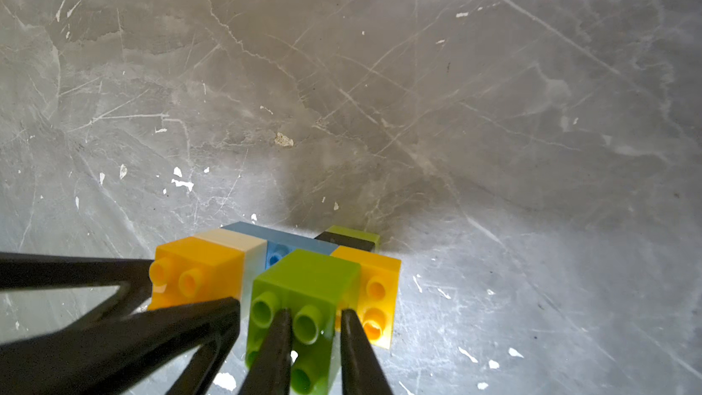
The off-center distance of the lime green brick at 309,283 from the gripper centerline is 0.2 cm to the left.
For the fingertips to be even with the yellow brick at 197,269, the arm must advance 1.1 cm.
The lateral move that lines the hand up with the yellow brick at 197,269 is 4.2 cm to the left.
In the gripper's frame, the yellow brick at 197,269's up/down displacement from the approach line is 1.1 cm up.
